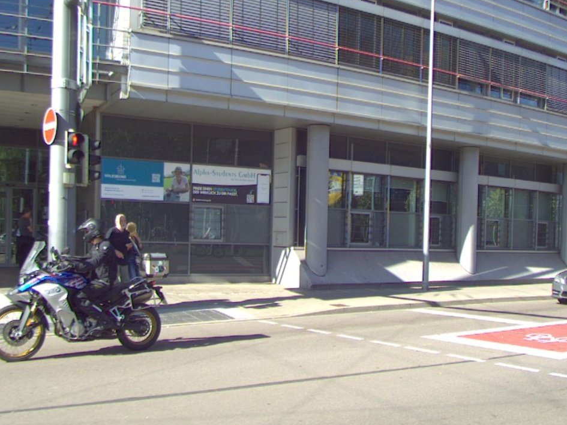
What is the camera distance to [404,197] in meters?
25.6

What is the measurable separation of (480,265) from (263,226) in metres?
7.58

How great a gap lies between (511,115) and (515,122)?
0.30 m

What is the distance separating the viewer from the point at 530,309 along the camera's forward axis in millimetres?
13325

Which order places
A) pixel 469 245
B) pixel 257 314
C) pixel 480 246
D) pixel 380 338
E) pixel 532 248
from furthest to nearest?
1. pixel 532 248
2. pixel 480 246
3. pixel 469 245
4. pixel 257 314
5. pixel 380 338

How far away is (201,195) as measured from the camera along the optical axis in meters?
16.2

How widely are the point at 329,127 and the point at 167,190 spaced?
4645mm

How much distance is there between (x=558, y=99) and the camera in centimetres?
2101

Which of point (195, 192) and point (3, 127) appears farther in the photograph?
point (3, 127)

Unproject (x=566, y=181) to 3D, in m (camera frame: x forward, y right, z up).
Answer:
(23.08, 10.70, 1.12)

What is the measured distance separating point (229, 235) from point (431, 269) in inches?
226

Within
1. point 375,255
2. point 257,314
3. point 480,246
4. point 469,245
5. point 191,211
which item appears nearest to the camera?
point 257,314

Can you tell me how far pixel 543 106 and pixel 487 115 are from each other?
112 inches

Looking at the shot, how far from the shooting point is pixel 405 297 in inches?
566

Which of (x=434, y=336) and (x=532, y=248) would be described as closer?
(x=434, y=336)

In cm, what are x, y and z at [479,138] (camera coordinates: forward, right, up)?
(1876, 604, 217)

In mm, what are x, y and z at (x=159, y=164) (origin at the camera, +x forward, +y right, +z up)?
(15699, -3272, 1217)

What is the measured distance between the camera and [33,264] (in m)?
7.30

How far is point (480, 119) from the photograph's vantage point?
18.6 metres

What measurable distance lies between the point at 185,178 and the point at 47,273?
8.88 meters

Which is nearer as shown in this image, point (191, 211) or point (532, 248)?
point (191, 211)

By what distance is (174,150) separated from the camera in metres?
15.9

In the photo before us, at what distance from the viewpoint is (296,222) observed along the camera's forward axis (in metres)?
16.5
